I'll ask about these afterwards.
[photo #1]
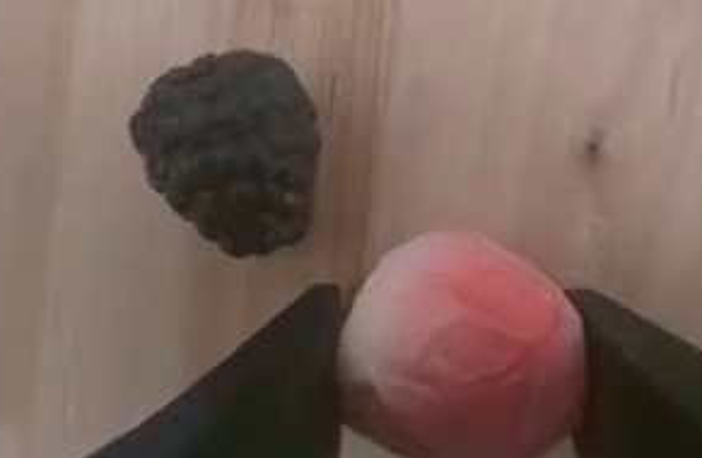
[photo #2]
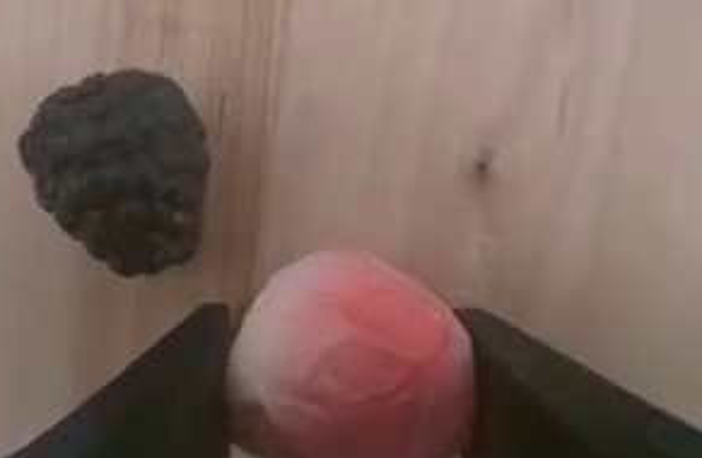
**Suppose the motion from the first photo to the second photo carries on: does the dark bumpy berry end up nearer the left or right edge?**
Left

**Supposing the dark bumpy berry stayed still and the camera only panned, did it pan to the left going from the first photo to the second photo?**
No

